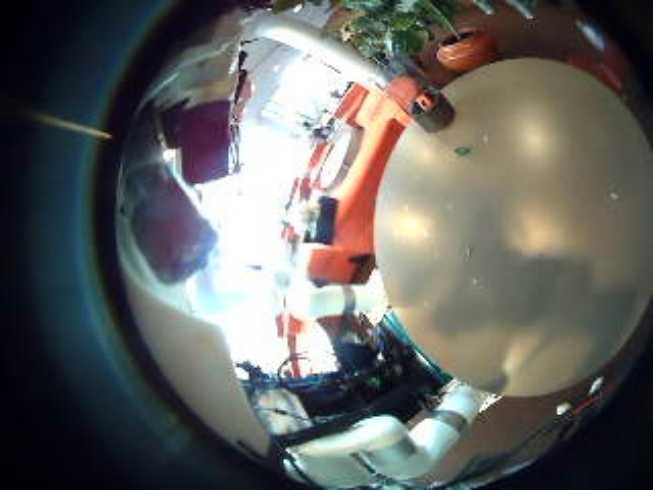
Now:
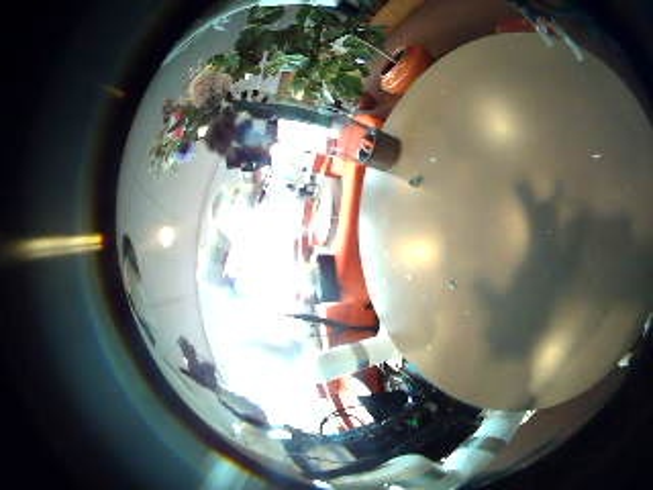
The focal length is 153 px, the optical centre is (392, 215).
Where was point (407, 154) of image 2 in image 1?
[457, 124]
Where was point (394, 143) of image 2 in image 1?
[449, 111]
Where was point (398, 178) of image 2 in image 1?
[444, 143]
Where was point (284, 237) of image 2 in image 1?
[286, 173]
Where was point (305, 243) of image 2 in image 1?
[305, 183]
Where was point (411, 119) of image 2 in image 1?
[470, 95]
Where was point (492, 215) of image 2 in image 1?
[523, 203]
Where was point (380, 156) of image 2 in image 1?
[433, 116]
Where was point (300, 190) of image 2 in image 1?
[315, 131]
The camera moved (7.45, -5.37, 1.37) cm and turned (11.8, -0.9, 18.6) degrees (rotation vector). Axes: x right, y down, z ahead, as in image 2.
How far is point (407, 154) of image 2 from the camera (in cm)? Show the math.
In image 1: (457, 124)
Lens distortion: too large to triangulate
Depth by eye ≈ 40.9 cm
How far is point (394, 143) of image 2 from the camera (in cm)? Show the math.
In image 1: (449, 111)
Lens distortion: too large to triangulate
Depth by eye ≈ 42.3 cm
